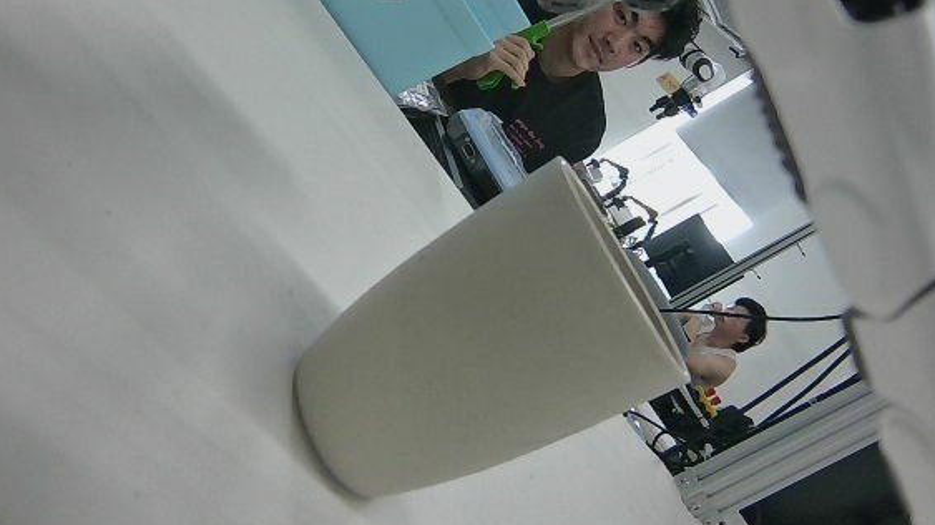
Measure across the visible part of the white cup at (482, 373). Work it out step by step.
Actual span ≈ 6.7 cm
Edge pixels: (418, 252), (525, 453)
Span in pixels = sqrt((525 - 418)^2 + (453 - 252)^2) = 228 px
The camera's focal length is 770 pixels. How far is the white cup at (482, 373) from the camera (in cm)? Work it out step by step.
Depth = focal length * actual span / span in pixels = 770 * 6.7 / 228 = 22.6 cm
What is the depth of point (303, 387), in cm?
23.6
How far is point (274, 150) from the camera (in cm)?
32.7
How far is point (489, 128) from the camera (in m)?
0.898
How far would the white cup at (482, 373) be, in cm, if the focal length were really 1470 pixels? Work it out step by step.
Depth = focal length * actual span / span in pixels = 1470 * 6.7 / 228 = 43.2 cm
